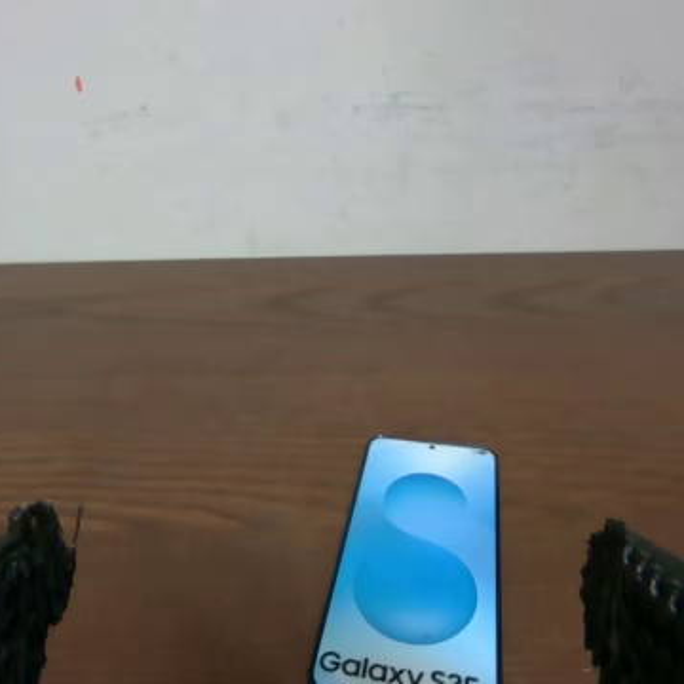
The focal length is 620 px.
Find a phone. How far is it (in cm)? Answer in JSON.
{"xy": [411, 629], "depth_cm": 25.8}
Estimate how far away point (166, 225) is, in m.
0.594
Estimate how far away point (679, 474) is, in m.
0.345
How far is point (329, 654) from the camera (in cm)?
24.9
